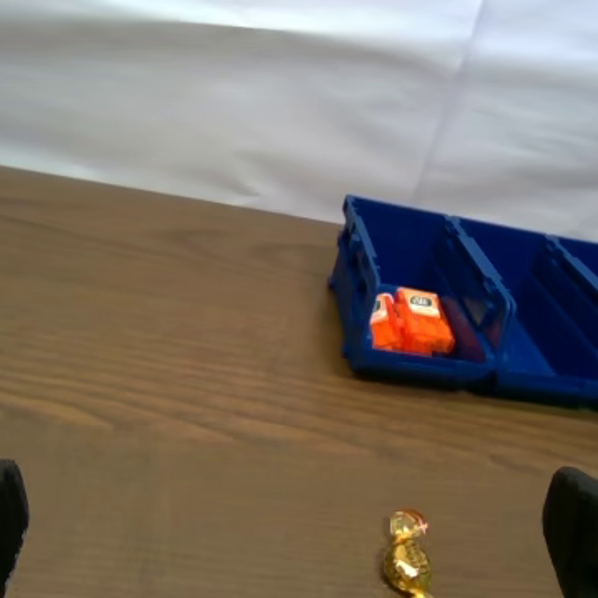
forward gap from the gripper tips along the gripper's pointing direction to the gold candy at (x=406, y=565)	11.2 centimeters
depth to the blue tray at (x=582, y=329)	42.9 centimeters
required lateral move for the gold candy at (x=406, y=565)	right
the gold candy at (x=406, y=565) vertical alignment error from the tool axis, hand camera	down 16.1 centimeters
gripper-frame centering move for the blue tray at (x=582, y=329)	right 22.7 centimeters and down 13.9 centimeters
